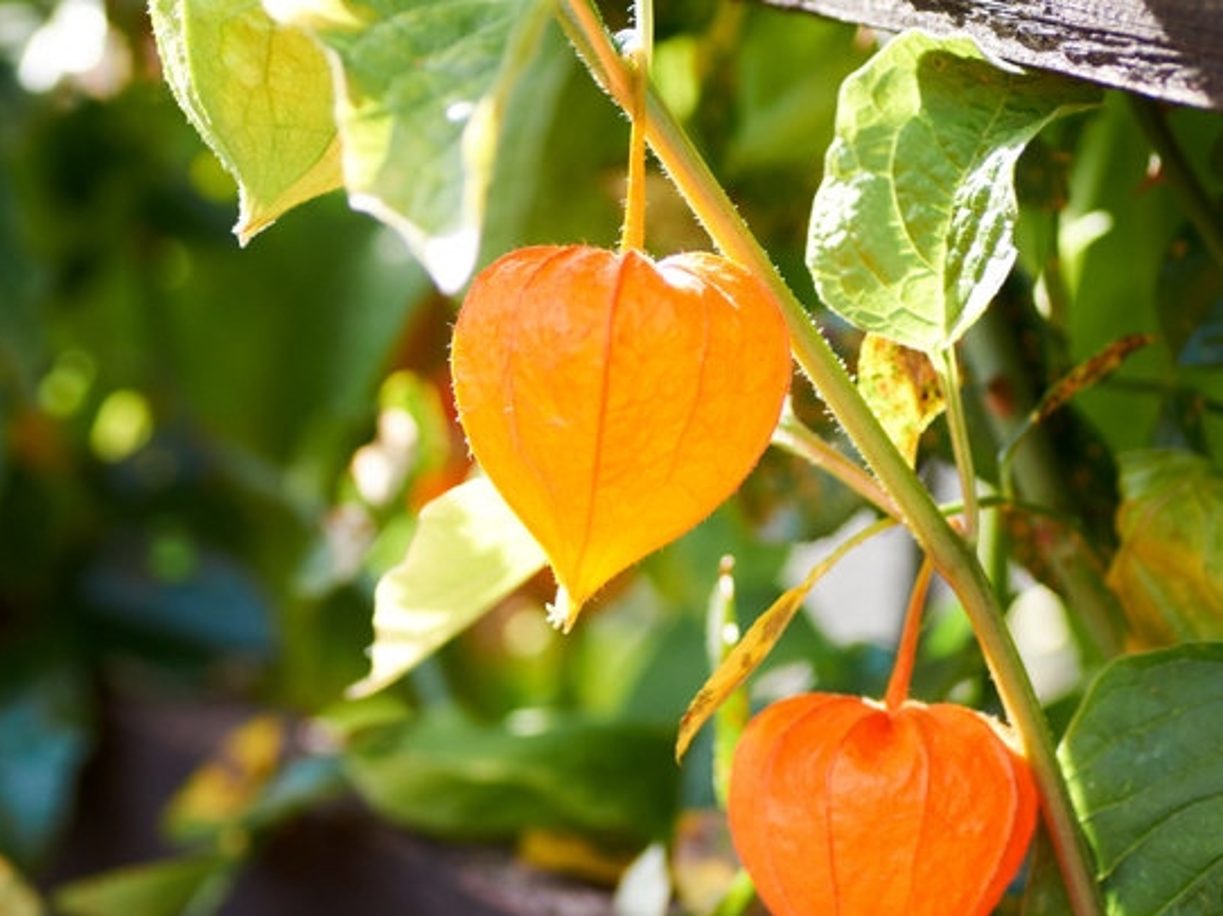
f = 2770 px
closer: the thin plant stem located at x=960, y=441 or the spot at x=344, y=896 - the thin plant stem located at x=960, y=441
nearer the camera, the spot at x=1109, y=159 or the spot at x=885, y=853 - the spot at x=885, y=853
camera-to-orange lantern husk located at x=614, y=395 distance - 15 inches
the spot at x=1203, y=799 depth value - 16 inches
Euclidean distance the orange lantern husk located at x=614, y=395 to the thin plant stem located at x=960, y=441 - 3 inches
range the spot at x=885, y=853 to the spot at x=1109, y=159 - 6 inches
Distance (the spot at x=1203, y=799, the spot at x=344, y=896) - 10 inches
